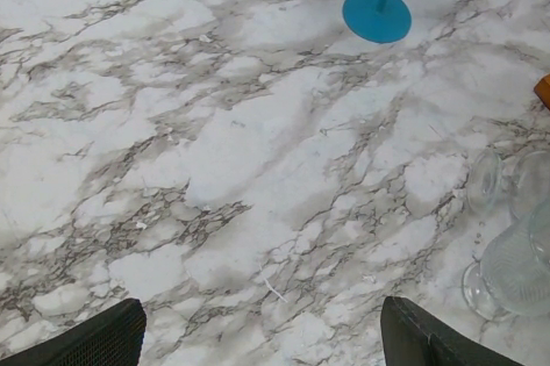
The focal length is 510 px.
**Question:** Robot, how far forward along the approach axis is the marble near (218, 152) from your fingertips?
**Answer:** Something like 0.269 m.

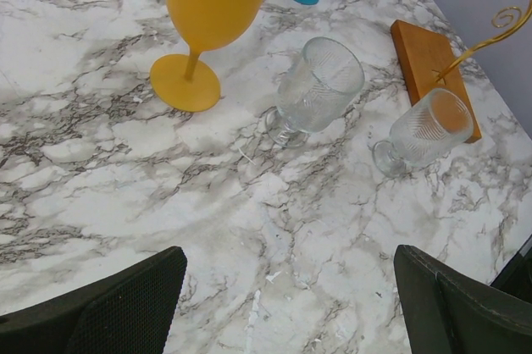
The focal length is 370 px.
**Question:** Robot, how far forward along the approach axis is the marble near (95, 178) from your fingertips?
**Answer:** Something like 0.147 m.

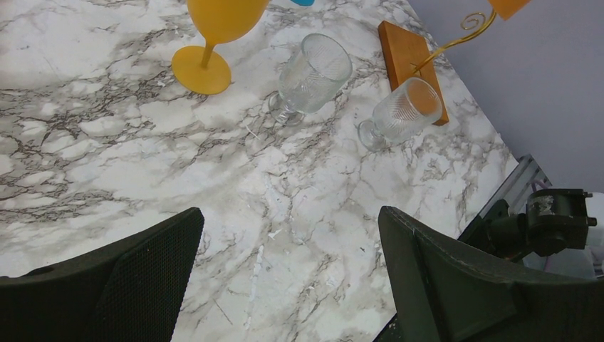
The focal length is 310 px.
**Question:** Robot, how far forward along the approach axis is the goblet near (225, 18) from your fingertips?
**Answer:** Something like 0.214 m.

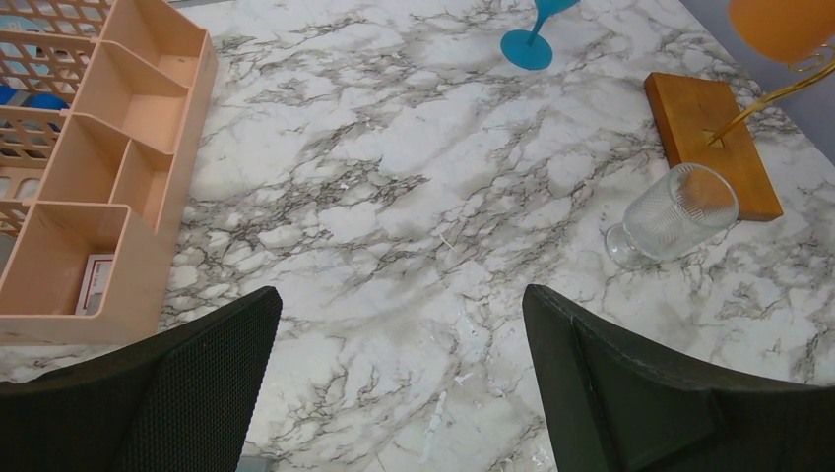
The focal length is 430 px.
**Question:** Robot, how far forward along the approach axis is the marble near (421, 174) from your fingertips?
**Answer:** Something like 0.275 m.

